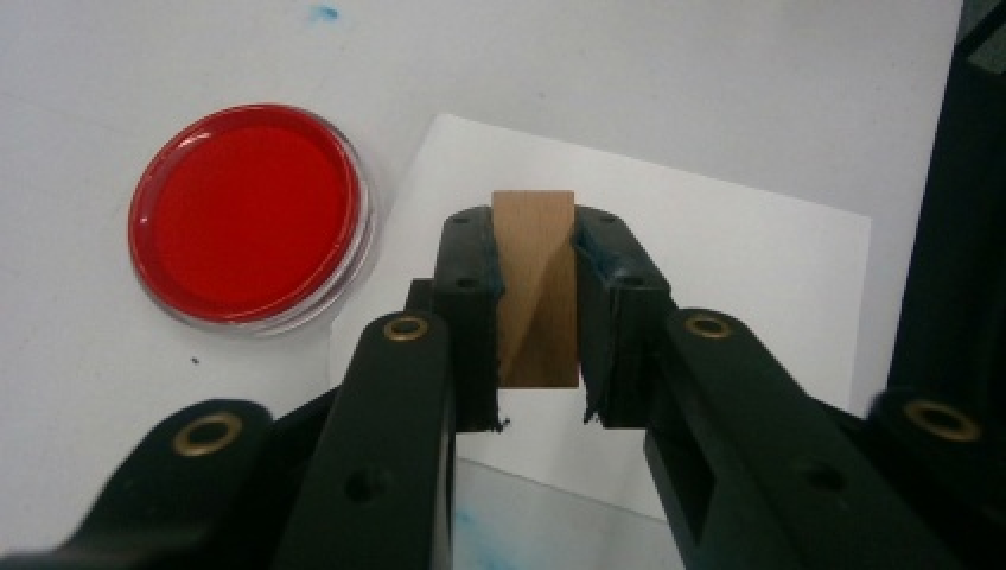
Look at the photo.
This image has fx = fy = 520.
Looking at the picture, what's the actual width of the dish @ x=247, y=212? (in mm) Reply in plain English.
Answer:
77 millimeters wide.
In terms of distance to the camera, which is greater: the sheet @ x=734, y=274 or the small light-brown wooden block @ x=535, y=288? Reply in plain English.
Answer:
It would be the sheet.
distance camera the dish @ x=247, y=212
(in mm) Reply in plain English.
Answer:
Roughly 166 millimeters.
